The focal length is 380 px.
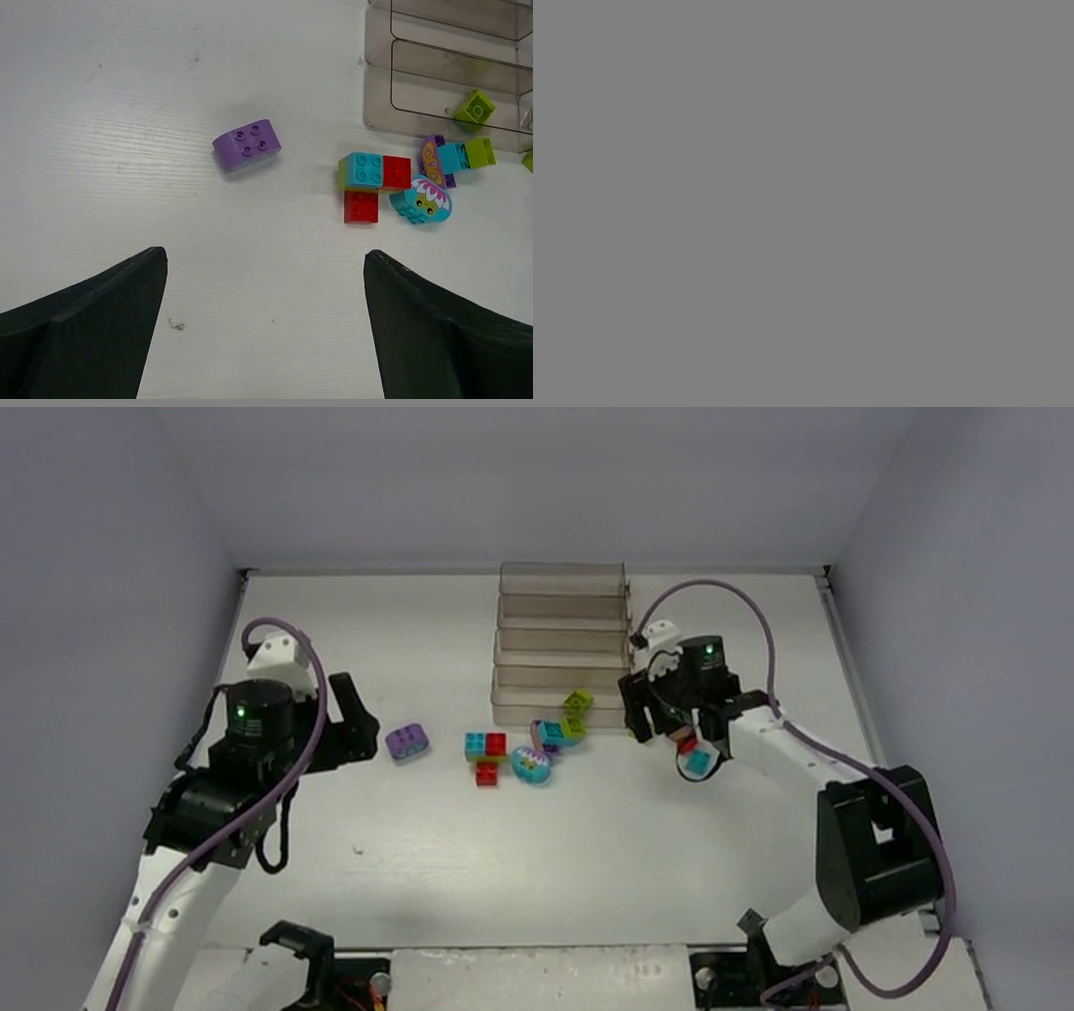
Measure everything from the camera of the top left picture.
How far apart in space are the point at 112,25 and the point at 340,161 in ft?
0.895

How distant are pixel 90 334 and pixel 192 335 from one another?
0.296m

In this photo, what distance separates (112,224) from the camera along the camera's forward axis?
1.205 ft

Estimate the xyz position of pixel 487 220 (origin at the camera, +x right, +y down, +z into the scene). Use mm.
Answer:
(271, 26, 458)

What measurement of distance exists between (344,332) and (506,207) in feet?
0.865

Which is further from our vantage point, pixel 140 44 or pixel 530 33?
pixel 530 33

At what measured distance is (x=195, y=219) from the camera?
385 millimetres

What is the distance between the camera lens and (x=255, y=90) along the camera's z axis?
42.0 centimetres

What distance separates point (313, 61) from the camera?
441 millimetres

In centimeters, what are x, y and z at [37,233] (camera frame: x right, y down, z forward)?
(-21.0, 3.1, 35.2)

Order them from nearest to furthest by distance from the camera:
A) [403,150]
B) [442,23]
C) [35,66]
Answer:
[35,66] < [403,150] < [442,23]

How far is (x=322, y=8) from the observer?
456 millimetres

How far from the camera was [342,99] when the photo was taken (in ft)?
1.448

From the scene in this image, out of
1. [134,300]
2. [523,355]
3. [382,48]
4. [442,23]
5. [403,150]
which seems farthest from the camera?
[442,23]

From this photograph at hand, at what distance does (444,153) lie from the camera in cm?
41.3

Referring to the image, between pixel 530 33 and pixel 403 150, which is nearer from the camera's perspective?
pixel 403 150

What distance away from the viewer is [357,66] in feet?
1.487

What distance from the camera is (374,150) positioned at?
44.0 centimetres

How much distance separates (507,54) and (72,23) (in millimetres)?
532

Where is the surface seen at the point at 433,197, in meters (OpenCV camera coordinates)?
(0.182, -0.002, 0.410)

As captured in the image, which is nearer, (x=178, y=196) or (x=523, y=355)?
(x=523, y=355)

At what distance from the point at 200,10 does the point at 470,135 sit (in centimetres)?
33.3

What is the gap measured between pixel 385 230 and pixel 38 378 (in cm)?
39.8
